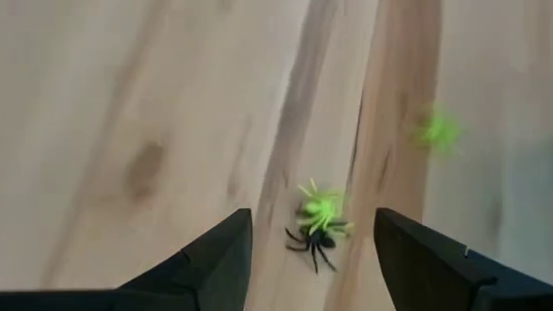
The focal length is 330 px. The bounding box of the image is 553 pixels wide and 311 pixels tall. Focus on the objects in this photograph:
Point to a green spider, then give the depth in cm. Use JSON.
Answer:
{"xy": [319, 210], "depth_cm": 17.3}

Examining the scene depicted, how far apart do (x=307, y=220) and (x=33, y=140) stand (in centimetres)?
15.7

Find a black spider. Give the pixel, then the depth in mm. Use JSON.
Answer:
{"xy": [311, 240], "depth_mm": 168}

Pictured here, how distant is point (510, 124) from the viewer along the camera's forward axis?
0.19m

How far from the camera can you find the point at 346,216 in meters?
0.17

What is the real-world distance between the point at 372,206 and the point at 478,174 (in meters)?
0.07

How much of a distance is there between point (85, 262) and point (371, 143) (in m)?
0.16

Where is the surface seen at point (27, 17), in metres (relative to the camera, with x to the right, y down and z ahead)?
(-0.154, -0.085, 0.210)

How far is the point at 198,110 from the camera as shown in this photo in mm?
192

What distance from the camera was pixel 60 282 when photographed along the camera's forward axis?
162mm

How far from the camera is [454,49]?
207 mm

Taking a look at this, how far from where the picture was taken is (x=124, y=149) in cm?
18.4

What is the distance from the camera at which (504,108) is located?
7.68 inches

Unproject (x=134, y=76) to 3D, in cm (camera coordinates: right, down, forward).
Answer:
(-8.4, -4.7, 19.8)

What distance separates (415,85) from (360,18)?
2.25 inches

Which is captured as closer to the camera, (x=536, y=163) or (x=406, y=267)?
(x=406, y=267)

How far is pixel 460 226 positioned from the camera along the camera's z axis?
172 millimetres

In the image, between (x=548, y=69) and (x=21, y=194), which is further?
(x=548, y=69)
